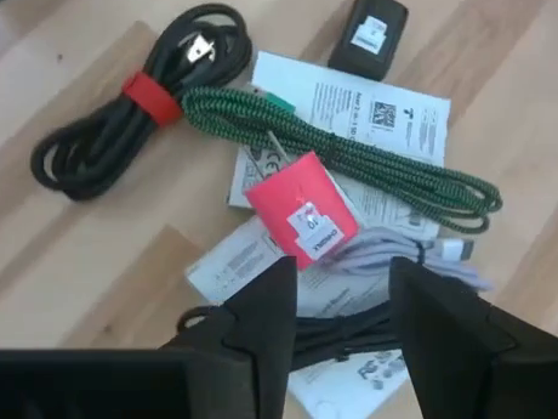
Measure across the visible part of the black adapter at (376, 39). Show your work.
True size ≈ 2.9 cm
Opposite edges: (346, 26), (396, 48)
Apparent size = √((396 − 346)² + (48 − 26)²) = 55 px
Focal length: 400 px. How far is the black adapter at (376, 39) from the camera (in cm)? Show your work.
Depth = focal length × true size / apparent size = 400 × 2.9 / 55 = 21.1 cm
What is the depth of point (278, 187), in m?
0.153
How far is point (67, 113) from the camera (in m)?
0.203
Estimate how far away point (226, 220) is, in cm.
21.2
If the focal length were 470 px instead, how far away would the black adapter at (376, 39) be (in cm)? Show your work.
Depth = focal length × true size / apparent size = 470 × 2.9 / 55 = 24.8 cm
